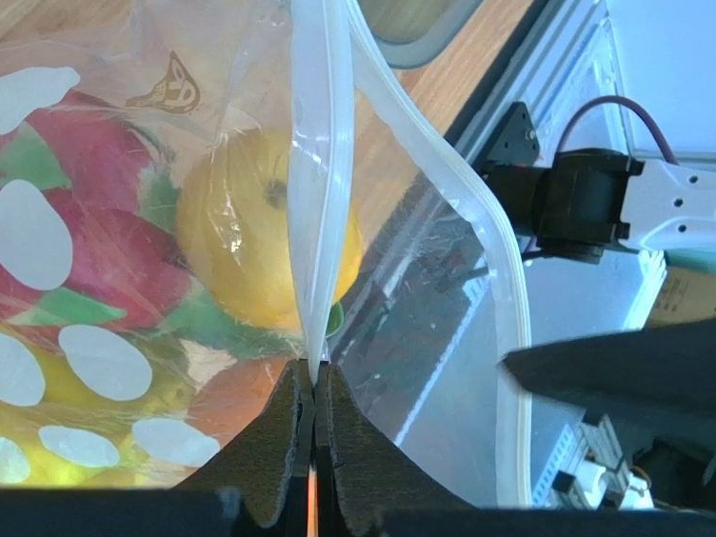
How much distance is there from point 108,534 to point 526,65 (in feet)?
2.15

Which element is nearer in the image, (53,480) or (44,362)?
(44,362)

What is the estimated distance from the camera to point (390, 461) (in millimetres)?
87

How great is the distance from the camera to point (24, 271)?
6.75 inches

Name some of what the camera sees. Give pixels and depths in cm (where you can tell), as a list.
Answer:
- whitish zipper [320, 166]
- pink dragon fruit [57, 223]: 16.5 cm

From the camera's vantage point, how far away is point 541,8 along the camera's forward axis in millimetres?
643

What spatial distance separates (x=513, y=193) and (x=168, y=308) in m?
0.43

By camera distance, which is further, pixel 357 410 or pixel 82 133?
pixel 82 133

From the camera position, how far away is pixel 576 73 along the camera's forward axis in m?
0.71

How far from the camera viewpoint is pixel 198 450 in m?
0.18

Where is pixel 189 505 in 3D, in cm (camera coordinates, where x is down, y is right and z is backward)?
(1.3, -0.9, -3.2)

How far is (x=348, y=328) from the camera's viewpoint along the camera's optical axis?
492mm

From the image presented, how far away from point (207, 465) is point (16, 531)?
5.6cm

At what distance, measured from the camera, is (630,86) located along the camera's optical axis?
79.9 cm

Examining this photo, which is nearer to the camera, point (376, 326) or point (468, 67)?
point (376, 326)

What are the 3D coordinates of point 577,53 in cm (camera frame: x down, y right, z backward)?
(-23.4, 23.8, -70.2)

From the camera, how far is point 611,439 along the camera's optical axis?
94.9 centimetres

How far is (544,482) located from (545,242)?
45.0 cm
